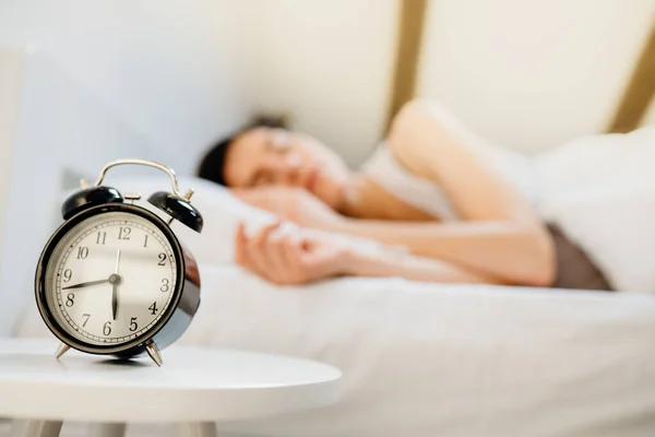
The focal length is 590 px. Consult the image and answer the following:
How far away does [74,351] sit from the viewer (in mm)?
588

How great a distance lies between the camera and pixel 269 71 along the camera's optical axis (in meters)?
1.05

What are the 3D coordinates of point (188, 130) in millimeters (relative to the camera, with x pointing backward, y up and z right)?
(-1247, 187, -296)

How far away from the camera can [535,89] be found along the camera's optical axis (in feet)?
2.71

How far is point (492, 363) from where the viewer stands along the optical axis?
0.72m

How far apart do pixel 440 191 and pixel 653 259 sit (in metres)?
0.44

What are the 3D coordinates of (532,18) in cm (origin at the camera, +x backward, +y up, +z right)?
(-81, 28, 28)

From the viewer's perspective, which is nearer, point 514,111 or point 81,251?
point 81,251

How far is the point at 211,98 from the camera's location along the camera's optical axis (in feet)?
3.88

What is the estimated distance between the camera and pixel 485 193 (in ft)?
3.39

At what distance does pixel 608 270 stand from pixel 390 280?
1.07 ft

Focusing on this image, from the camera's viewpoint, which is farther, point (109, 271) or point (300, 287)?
point (300, 287)

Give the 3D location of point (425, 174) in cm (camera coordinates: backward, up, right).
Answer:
(-119, 9, 20)

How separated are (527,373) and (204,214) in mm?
538

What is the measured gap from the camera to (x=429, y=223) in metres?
1.17

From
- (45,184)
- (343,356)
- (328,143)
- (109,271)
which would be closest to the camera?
(109,271)

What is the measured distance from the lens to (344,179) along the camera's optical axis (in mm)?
1219

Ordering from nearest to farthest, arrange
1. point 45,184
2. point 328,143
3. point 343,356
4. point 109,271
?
point 109,271 → point 343,356 → point 45,184 → point 328,143

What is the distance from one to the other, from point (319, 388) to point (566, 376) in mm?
396

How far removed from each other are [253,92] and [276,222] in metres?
0.33

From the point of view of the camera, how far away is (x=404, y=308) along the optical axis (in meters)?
0.76

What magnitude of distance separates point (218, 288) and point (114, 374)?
1.25ft

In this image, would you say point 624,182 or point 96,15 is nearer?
point 624,182
